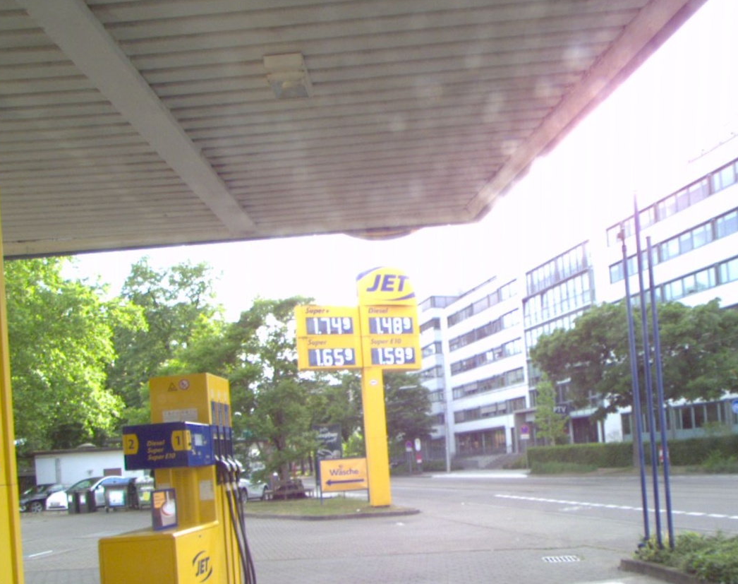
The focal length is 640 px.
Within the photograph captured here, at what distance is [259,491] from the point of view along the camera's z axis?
98.8 ft

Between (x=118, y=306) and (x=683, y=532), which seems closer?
(x=683, y=532)

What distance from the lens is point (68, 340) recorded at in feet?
128

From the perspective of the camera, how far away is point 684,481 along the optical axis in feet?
80.4

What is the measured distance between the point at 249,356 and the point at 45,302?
1865cm

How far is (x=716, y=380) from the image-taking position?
28.2 metres

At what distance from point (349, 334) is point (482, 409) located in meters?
56.9

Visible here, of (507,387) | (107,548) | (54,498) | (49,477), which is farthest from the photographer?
(507,387)

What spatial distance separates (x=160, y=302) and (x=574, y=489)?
46441mm

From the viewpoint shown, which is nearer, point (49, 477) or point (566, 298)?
point (49, 477)

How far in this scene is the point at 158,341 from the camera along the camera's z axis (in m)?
60.4

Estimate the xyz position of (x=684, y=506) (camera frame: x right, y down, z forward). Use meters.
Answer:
(8.61, 5.67, 15.99)

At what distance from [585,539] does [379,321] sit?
11007 millimetres

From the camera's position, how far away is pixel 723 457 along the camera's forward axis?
31713 millimetres

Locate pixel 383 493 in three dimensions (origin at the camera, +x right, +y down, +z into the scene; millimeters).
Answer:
(492, 6418, 19901)

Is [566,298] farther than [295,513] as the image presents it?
Yes

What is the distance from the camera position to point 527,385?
65.3 meters

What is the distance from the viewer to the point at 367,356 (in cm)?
2102

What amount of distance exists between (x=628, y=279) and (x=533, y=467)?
44.4 metres

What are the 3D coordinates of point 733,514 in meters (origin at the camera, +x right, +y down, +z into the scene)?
(8.59, 5.06, 13.64)

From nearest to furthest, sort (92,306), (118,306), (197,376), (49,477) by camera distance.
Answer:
(197,376) → (49,477) → (92,306) → (118,306)

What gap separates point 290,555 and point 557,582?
20.2 feet

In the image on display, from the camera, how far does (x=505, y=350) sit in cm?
7022
